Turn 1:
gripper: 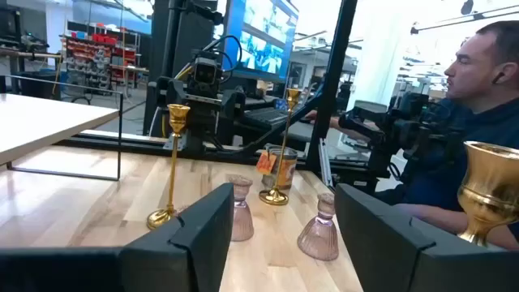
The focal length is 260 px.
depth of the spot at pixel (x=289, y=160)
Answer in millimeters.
around 568 mm

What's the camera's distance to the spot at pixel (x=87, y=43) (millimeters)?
around 3289 mm

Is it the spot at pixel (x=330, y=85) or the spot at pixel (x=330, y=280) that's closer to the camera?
the spot at pixel (x=330, y=280)

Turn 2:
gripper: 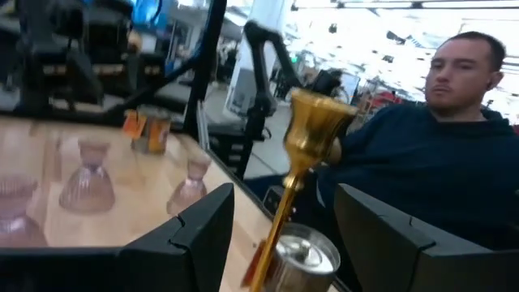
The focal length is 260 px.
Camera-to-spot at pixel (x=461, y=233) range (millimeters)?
around 476 mm

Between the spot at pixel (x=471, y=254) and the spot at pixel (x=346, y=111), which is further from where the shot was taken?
the spot at pixel (x=346, y=111)

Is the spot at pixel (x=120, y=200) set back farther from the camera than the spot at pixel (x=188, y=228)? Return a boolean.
true

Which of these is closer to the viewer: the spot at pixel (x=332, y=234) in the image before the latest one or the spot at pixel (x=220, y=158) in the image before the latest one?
the spot at pixel (x=332, y=234) in the image before the latest one

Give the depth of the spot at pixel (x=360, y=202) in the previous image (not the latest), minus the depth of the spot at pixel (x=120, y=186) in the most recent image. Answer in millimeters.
-276 mm

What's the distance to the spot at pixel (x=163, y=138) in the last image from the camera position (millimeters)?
around 534 mm

